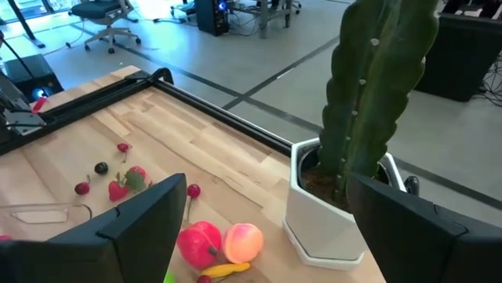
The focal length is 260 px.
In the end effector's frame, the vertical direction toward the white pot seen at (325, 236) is down.
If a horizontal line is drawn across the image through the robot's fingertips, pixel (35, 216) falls below it.
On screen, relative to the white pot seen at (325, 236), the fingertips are higher.
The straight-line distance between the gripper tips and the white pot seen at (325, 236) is 0.227m.
